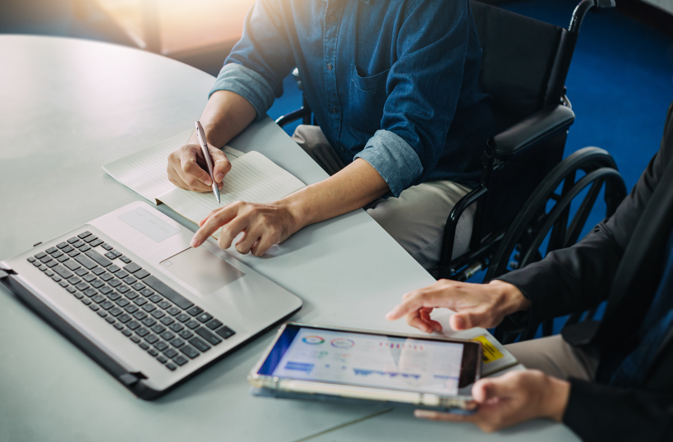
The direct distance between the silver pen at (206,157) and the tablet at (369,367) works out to 0.454 m.
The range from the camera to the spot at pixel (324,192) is 1.076 m.
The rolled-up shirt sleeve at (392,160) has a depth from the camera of 1.141 m.
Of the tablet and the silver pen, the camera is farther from the silver pen.
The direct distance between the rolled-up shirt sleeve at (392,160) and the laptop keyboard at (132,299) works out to 0.458 m.
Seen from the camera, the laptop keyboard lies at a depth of 0.908 m.
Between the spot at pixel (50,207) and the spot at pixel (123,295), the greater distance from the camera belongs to the spot at pixel (50,207).
